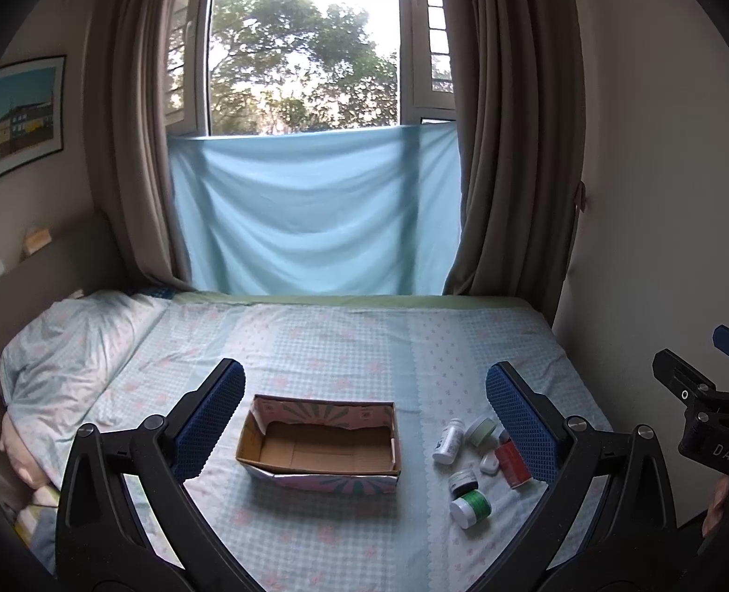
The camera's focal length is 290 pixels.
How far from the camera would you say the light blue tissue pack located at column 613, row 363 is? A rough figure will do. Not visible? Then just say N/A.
N/A
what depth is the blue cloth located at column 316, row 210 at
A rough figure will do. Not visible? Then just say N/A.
45 in.
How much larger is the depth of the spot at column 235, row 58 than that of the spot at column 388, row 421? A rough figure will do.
8 in.
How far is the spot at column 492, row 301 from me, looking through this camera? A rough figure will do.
40 in.
